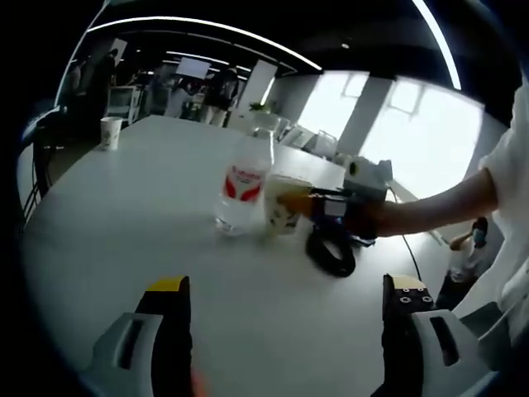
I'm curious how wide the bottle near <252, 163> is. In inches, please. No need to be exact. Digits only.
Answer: 2
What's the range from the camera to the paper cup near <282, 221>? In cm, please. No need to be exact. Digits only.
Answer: 27
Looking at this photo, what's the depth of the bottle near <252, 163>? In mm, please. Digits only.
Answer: 202
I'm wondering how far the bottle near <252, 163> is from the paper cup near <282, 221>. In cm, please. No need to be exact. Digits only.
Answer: 11
